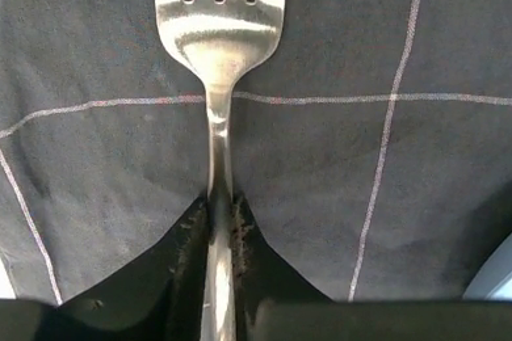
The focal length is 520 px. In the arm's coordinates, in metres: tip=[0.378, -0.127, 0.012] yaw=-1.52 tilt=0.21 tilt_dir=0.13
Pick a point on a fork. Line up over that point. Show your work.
Fork: pixel (219, 37)
Going straight down, the gripper lands at: (218, 205)
Gap right in the picture ≈ 0.003 m
Gap up in the picture ≈ 0.058 m
Picture right, in the arm's axes = (cos(yaw), sin(yaw)) = (cos(-1.52), sin(-1.52)) = (0.051, -0.999)
Picture up, in the arm's axes = (-sin(yaw), cos(yaw)) = (0.999, 0.051)
Move = gap right * picture right + gap up * picture up = 0.003 * (0.051, -0.999) + 0.058 * (0.999, 0.051) = (0.058, 0.000) m
Target = tip + move = (0.378, -0.127) + (0.058, 0.000) = (0.436, -0.127) m
Length of the move = sqrt(0.058^2 + 0.000^2) = 0.058 m
Lined up before moving (within 0.02 m)? 0.058 >= 0.02, so no
